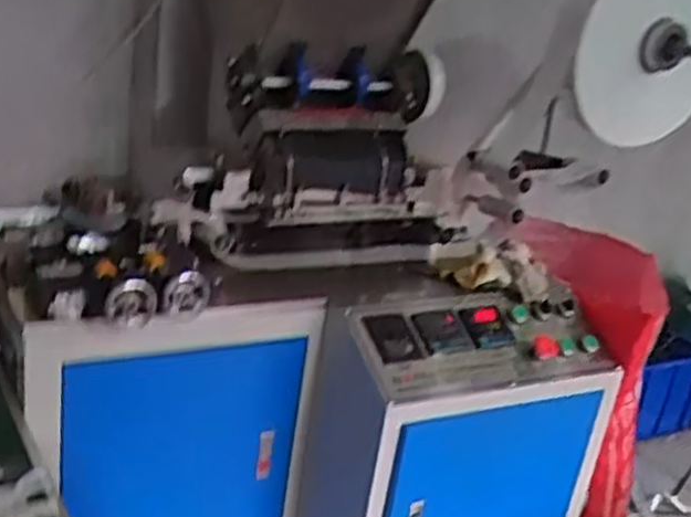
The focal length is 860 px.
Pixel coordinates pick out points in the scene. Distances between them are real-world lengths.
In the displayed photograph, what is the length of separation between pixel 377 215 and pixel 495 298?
22.9cm

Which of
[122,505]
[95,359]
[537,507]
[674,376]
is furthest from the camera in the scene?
[674,376]

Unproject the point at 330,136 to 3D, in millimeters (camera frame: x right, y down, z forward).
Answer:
(-25, -181, 1303)

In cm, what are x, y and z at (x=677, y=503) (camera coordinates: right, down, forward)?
(69.4, 51.8, 186.5)

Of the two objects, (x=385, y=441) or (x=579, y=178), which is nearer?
(x=385, y=441)

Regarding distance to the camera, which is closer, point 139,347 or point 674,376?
point 139,347

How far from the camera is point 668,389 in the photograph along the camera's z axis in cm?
209.9

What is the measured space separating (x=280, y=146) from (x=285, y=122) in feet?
0.118

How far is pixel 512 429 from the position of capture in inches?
49.30

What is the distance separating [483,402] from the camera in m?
1.203

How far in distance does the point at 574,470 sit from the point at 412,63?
683mm

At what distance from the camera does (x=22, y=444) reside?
104.4 centimetres

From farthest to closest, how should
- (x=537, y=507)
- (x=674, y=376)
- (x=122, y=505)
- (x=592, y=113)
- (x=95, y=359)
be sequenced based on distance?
(x=674, y=376)
(x=592, y=113)
(x=537, y=507)
(x=122, y=505)
(x=95, y=359)

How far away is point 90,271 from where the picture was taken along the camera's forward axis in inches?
41.21

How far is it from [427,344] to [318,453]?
0.253 metres

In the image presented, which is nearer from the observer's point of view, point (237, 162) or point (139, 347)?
point (139, 347)

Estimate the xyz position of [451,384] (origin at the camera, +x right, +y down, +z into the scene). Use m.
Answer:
(0.144, 0.174, 1.186)

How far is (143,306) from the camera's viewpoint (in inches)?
40.18

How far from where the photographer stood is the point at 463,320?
1.265 m

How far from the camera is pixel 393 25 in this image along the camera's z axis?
1281mm

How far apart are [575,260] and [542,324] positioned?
0.211m

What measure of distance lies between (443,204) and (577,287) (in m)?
0.253

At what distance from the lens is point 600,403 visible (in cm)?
134.4
